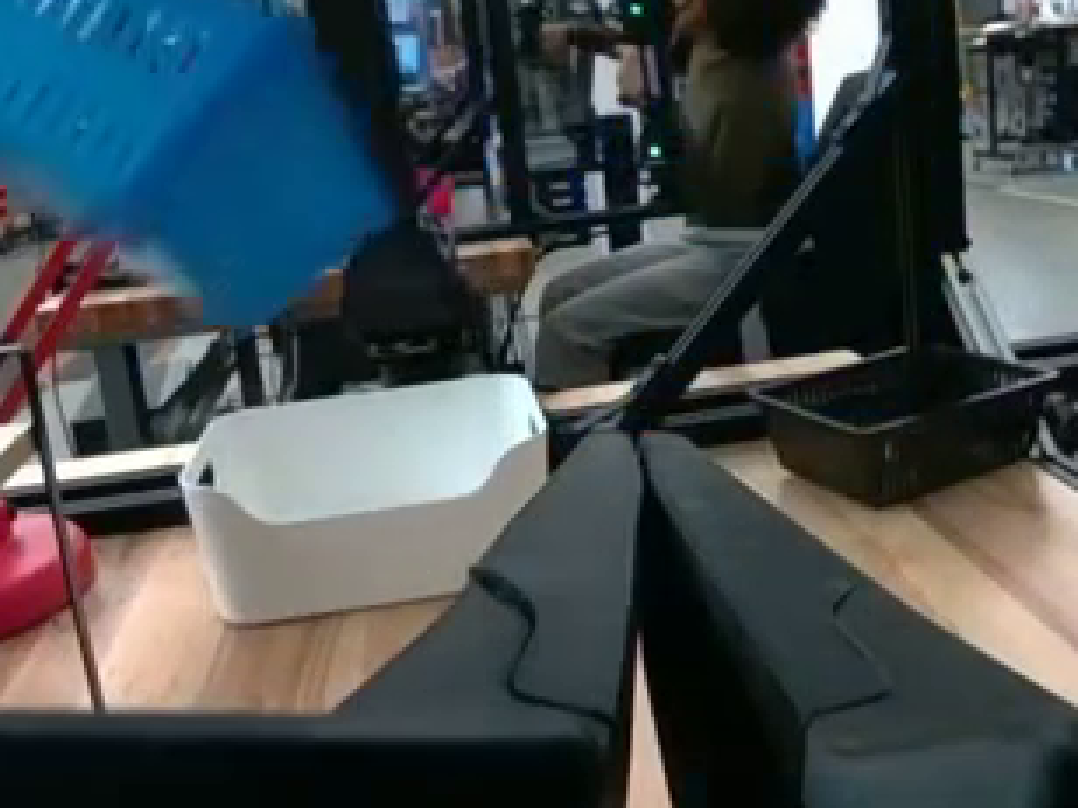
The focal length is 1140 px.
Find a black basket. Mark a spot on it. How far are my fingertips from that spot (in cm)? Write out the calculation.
Where the fingertips would meet: at (651, 491), depth ≈ 11.0 cm
Black basket: at (855, 442), depth ≈ 64.8 cm
Ahead = object depth - fingertip depth = 64.8 - 11.0 = 53.8 cm
Right of the fingertips ≈ 16.7 cm
Down from the fingertips ≈ 6.6 cm
Straight-line distance = sqrt(ahead^2 + right^2 + down^2) = sqrt(53.8^2 + 16.7^2 + 6.6^2) = 56.7 cm
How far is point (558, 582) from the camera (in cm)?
7.3
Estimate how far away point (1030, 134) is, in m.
5.255
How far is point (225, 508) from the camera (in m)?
0.575
